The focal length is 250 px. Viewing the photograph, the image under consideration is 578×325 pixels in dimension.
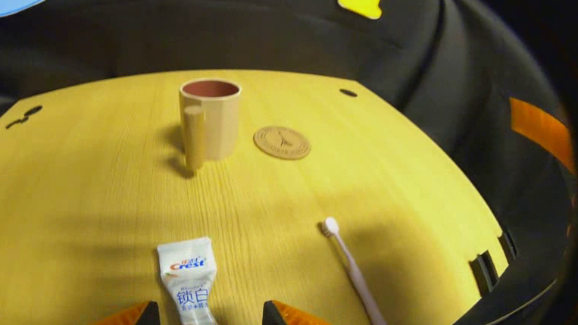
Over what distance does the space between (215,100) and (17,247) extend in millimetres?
311

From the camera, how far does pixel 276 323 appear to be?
4.06 inches

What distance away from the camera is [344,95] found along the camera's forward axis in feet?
2.17

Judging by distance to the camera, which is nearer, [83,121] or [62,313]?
[62,313]

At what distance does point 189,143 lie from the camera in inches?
9.60

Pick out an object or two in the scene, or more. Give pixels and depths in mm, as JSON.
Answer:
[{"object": "desktop", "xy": [47, 223], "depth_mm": 164}, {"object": "cup", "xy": [214, 119], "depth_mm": 272}, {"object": "toothbrush", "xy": [356, 277], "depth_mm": 225}, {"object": "coaster", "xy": [282, 142], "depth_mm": 384}, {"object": "toothpaste", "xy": [196, 315], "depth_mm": 138}]

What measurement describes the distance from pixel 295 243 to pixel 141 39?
0.58 meters

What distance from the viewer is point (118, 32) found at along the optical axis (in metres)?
0.38

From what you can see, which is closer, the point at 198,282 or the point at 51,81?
the point at 198,282

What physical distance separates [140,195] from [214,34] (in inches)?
19.03

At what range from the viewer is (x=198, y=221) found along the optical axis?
23.4 cm

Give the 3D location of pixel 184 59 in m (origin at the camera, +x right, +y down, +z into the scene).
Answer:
(-0.238, -0.312, 0.532)

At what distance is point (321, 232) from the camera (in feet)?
0.88

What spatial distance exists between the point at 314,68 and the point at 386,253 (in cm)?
61.5

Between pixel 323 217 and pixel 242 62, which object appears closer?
pixel 323 217

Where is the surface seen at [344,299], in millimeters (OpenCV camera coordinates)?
(68, 150, 208)

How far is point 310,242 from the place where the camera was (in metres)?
0.25

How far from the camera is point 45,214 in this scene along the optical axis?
0.17 metres
